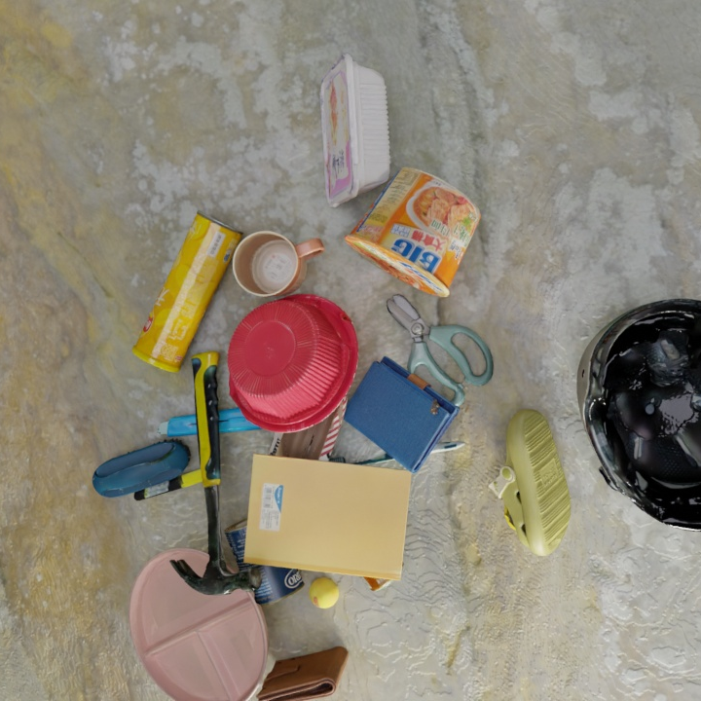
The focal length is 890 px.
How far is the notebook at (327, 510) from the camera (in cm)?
115.8
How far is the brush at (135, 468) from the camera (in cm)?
123.3
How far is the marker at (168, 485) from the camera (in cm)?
125.7
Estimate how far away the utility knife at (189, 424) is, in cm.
124.1
